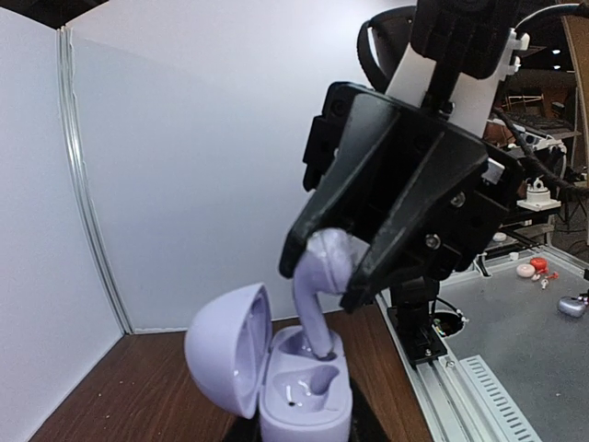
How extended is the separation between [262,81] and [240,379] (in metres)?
0.715

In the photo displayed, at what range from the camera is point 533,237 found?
1.043 metres

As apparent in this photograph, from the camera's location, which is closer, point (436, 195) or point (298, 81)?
point (436, 195)

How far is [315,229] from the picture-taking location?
0.254ft

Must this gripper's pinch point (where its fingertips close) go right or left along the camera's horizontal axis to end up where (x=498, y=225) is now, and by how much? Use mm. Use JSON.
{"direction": "right", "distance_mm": 87}

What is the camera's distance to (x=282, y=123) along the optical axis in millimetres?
683

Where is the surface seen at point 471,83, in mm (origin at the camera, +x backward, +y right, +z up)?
(-110, 73, 64)

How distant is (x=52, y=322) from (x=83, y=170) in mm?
420

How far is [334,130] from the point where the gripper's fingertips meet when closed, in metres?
0.113

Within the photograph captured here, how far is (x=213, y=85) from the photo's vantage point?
66.6cm

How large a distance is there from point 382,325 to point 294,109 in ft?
1.688

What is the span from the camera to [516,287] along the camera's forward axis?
1.933ft

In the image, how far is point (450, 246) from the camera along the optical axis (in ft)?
0.427

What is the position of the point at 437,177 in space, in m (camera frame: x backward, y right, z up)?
(-0.090, 0.042, 0.017)

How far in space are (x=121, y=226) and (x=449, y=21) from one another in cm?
86.0

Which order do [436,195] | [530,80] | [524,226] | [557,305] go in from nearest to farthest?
[436,195], [557,305], [524,226], [530,80]

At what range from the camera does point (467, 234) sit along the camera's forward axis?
5.01 inches

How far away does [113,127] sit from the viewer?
689 mm

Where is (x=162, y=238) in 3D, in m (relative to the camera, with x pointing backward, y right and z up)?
(-0.748, -0.363, -0.019)

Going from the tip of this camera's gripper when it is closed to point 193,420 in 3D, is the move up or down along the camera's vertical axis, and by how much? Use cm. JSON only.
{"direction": "down", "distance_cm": 25.8}

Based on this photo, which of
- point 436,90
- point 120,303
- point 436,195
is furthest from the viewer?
point 120,303

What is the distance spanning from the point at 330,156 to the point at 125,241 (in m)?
0.787

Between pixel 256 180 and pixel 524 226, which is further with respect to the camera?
pixel 524 226

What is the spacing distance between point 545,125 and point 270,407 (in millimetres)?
781

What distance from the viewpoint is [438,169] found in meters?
0.092

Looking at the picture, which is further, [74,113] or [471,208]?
[74,113]

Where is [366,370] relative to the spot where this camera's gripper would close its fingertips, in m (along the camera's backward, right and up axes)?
(-0.391, 0.108, -0.185)
